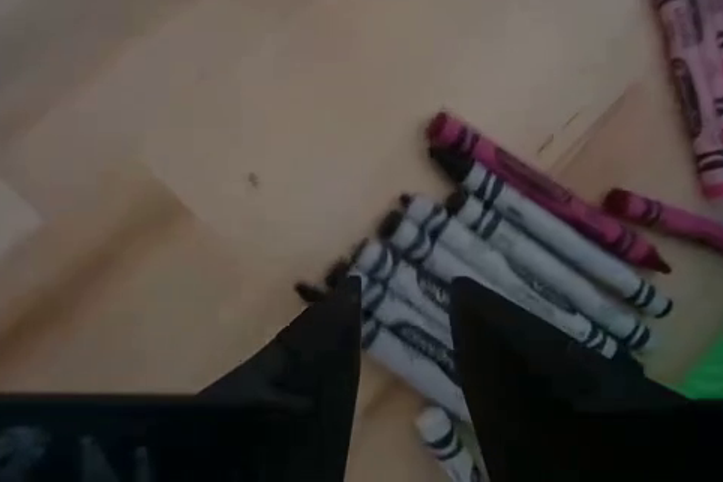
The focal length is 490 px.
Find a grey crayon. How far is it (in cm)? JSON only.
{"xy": [530, 257], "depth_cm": 14.1}
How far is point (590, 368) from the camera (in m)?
0.065
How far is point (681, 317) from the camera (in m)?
0.159
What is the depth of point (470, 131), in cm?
14.2
